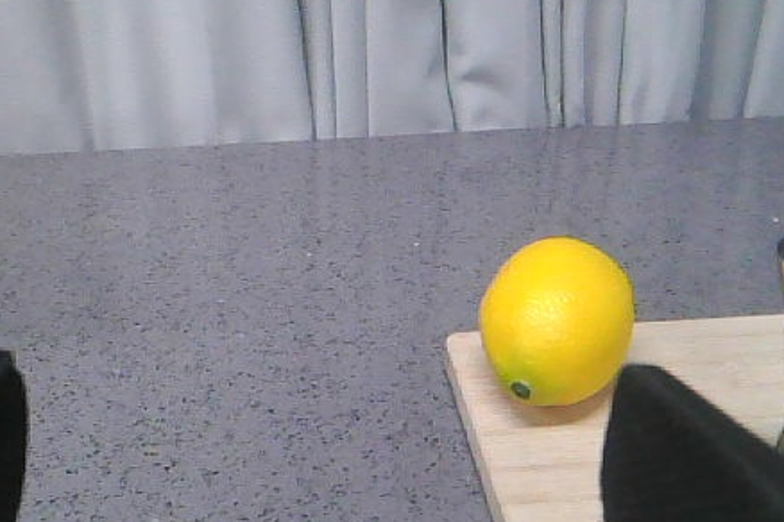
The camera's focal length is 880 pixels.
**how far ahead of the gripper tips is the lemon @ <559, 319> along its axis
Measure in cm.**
23.5 centimeters along the approach axis.

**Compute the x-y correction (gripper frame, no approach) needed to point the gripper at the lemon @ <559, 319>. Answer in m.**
Shift 0.105 meters to the right and 0.122 meters down.

